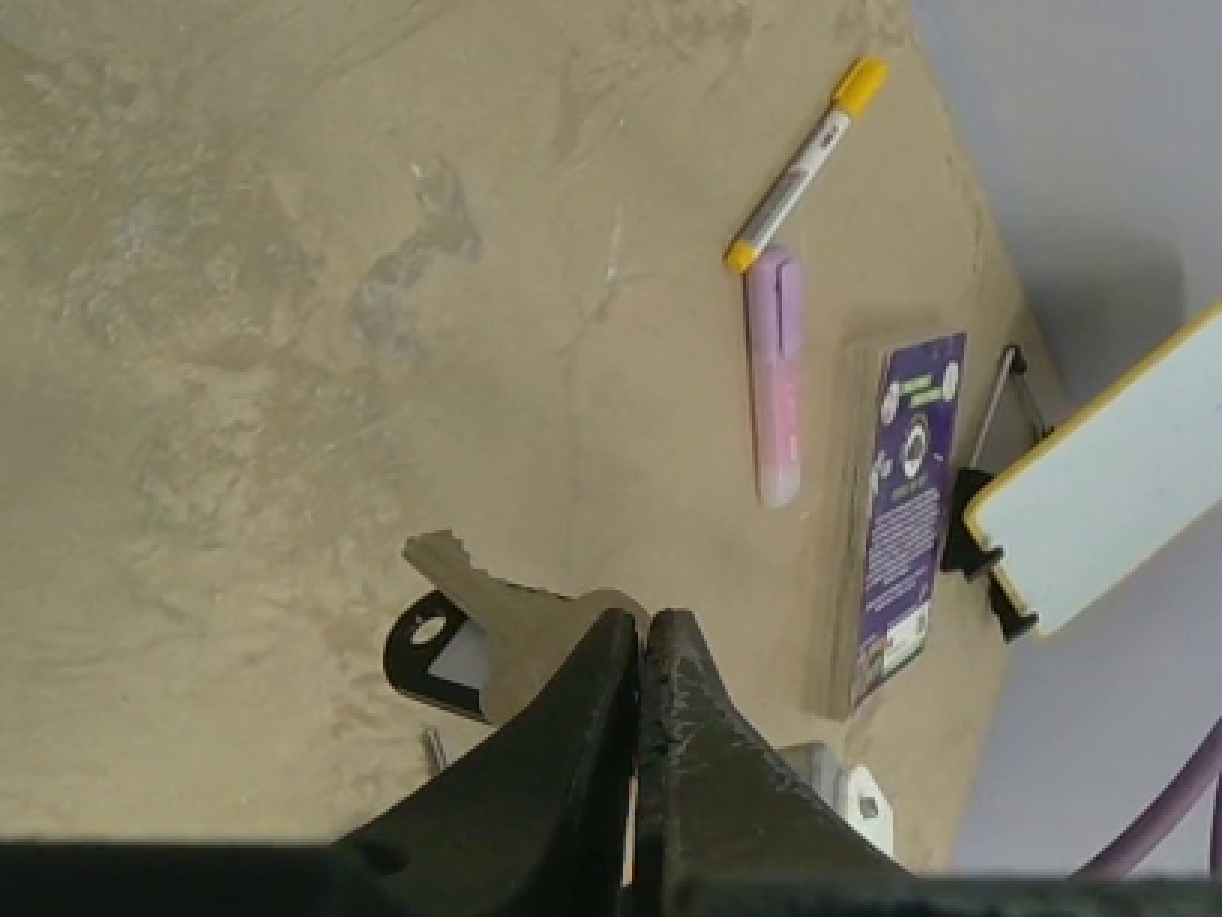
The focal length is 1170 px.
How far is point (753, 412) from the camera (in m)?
0.512
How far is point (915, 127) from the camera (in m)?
0.606
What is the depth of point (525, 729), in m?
0.100
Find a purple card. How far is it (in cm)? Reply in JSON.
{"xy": [912, 474], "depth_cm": 63.8}
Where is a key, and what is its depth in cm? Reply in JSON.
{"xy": [531, 627], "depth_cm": 15.6}
